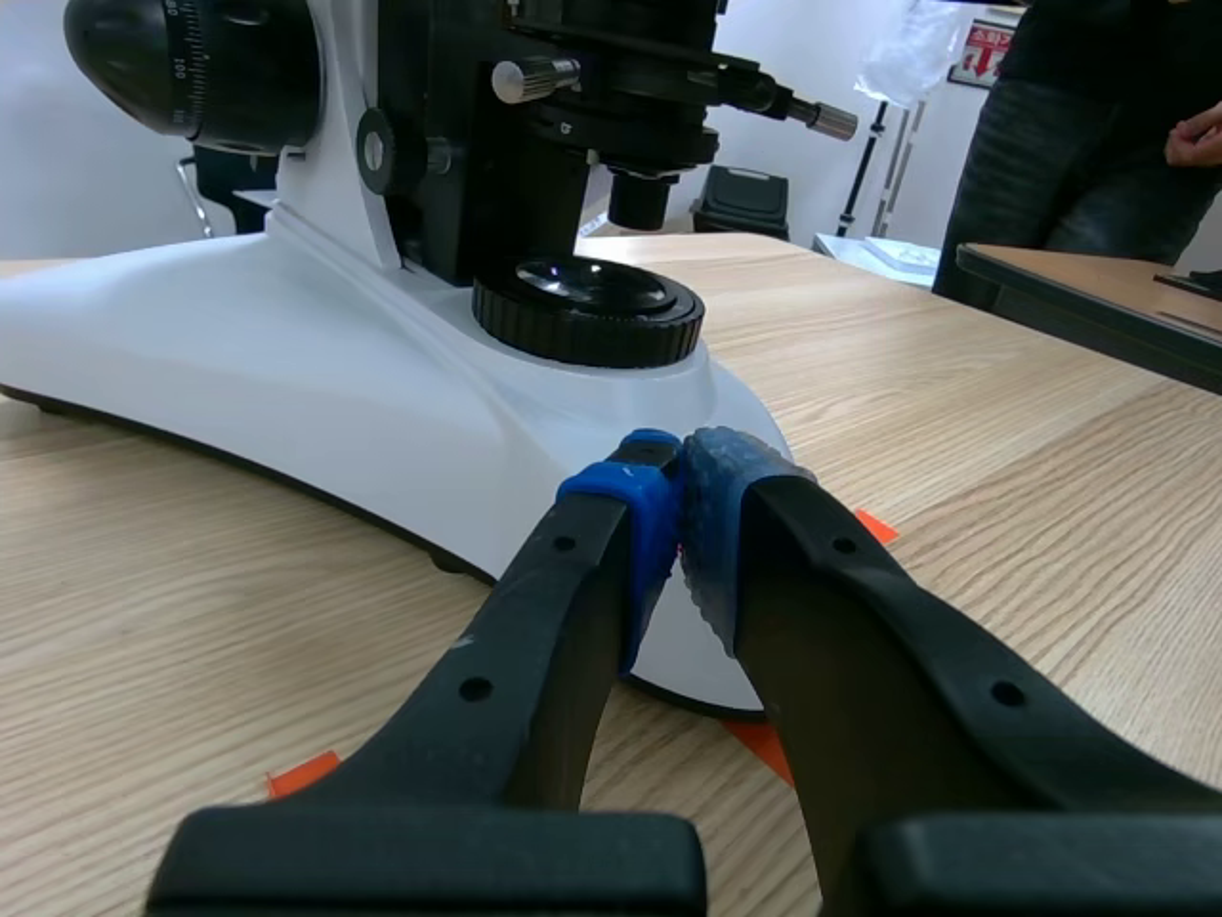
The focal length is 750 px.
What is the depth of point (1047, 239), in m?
1.12
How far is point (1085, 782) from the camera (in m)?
0.07
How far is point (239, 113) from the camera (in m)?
0.22
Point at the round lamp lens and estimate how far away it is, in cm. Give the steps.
Position in the image: (590, 300)
Opposite edges: (474, 291), (700, 333)
Apparent size = √((700 − 474)² + (333 − 291)²) = 230 px
Real size ≈ 6.0 cm
Depth = focal length × real size ÷ apparent size = 750 × 6.0 ÷ 230 = 19.6 cm
